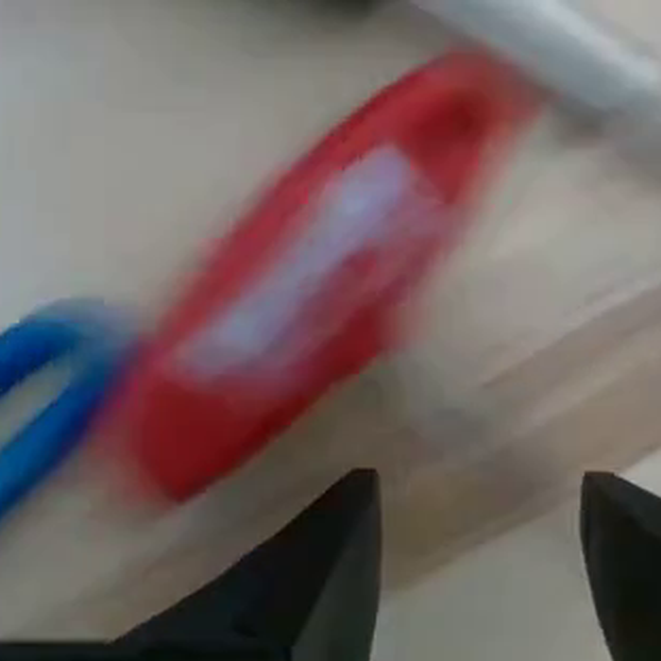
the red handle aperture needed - 2.8 cm
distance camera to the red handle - 9.7 cm
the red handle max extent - 8.9 cm
